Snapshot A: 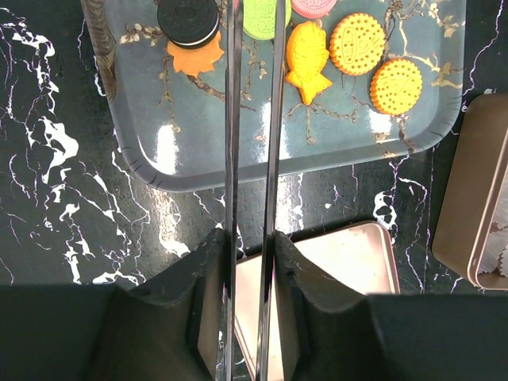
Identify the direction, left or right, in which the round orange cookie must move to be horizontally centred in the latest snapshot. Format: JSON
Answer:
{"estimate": "left"}
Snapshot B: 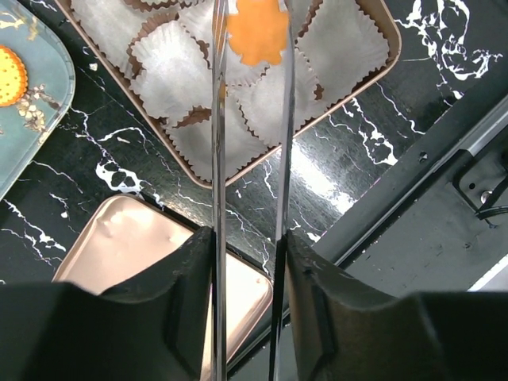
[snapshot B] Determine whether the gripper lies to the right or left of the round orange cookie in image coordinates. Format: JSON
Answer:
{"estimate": "right"}
